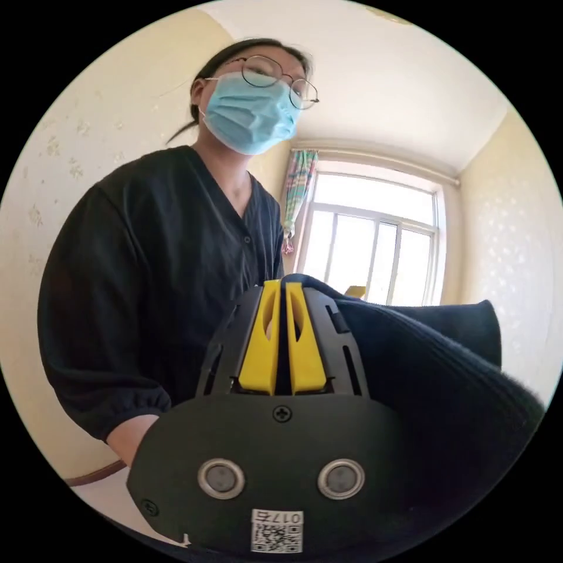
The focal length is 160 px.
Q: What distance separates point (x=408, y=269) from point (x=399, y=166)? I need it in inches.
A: 58.8 in
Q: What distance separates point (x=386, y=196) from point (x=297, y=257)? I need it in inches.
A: 66.9 in
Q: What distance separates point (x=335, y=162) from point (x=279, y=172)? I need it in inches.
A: 34.2 in
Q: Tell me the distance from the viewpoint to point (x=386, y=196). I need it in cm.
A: 193.8 cm
